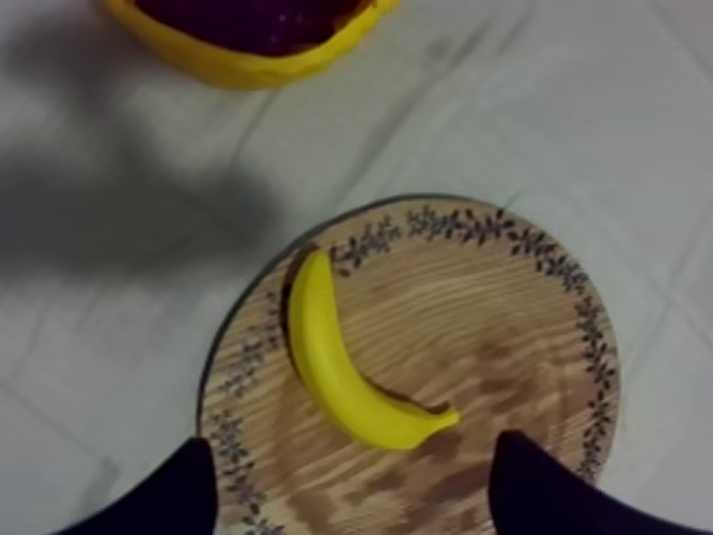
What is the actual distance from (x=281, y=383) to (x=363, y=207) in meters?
0.14

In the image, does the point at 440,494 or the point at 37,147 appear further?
the point at 440,494

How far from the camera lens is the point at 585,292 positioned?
427 mm

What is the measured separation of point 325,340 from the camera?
0.36 meters

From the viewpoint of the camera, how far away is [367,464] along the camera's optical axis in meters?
0.40

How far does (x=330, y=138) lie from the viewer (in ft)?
1.24

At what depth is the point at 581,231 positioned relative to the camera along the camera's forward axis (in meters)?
0.44

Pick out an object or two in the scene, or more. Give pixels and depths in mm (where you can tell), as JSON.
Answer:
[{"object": "board", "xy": [521, 356], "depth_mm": 421}, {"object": "banana", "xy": [342, 363], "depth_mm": 368}, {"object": "dark red-purple mass", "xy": [251, 17]}, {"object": "basket", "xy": [229, 60]}]

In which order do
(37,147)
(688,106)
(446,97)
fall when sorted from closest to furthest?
(37,147) → (446,97) → (688,106)

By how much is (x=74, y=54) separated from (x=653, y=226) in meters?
0.50

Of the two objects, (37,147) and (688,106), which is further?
(688,106)

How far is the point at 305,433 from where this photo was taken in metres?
0.38

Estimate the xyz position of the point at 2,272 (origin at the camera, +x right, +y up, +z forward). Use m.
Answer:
(-0.243, -0.003, 0.321)

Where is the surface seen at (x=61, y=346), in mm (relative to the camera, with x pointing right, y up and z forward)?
(-200, -54, 334)

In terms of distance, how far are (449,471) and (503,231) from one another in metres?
0.19

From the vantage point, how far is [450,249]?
1.328 feet

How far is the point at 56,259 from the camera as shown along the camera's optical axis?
0.33 metres

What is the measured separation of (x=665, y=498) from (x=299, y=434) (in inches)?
15.58
